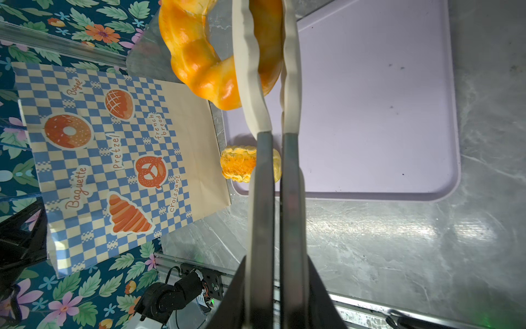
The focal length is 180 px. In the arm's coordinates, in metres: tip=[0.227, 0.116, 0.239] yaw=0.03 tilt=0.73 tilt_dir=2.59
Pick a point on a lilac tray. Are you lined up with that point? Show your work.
Lilac tray: at (379, 137)
Where the gripper would land if lowered vertically: (364, 183)
Gap right in the picture ~ 0.017 m
Gap up in the picture ~ 0.063 m
Picture right, in the arm's axes = (cos(yaw), sin(yaw)) = (cos(0.03), sin(0.03)) = (1.000, 0.030)
Picture up, in the arm's axes = (-sin(yaw), cos(yaw)) = (-0.030, 1.000)
Move = gap right * picture right + gap up * picture up = 0.017 * (1.000, 0.030) + 0.063 * (-0.030, 1.000) = (0.015, 0.064) m
Target = tip + move = (0.227, 0.116) + (0.015, 0.064) = (0.242, 0.180) m
Length of the move = sqrt(0.015**2 + 0.064**2) = 0.066 m
Lined up (within 0.02 m)? 0.066 >= 0.02, so no
